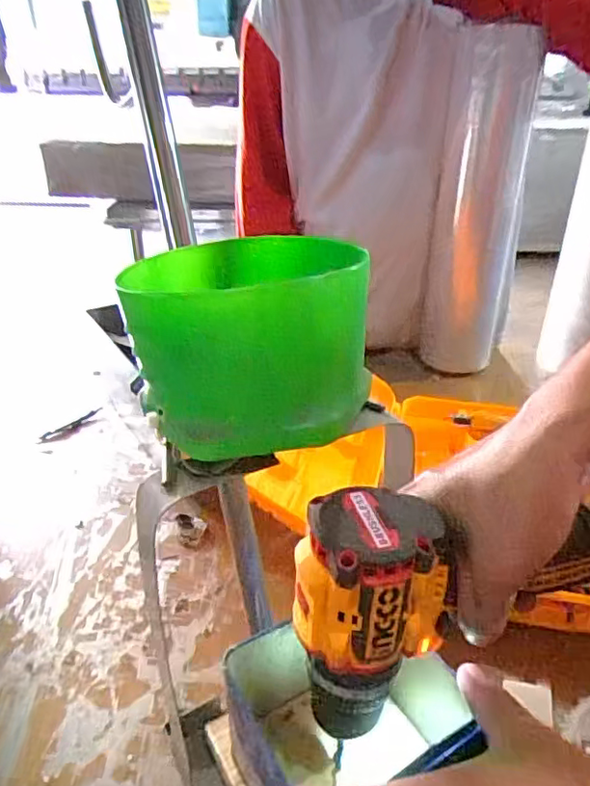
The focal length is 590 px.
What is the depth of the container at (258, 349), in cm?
29.6
